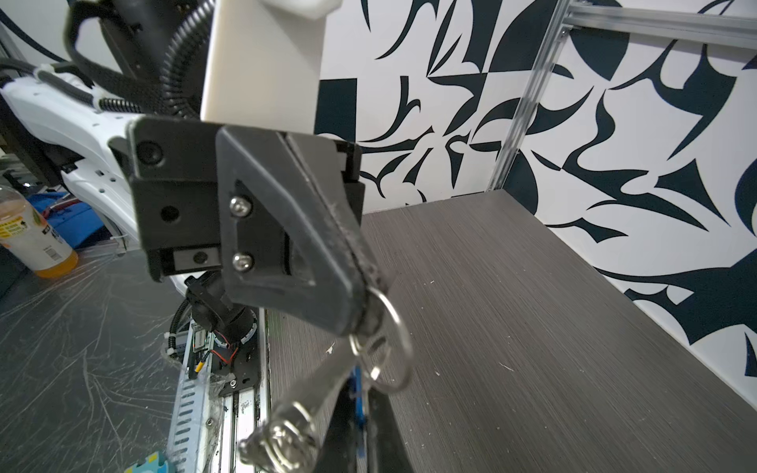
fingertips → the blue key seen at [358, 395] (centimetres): 1.4
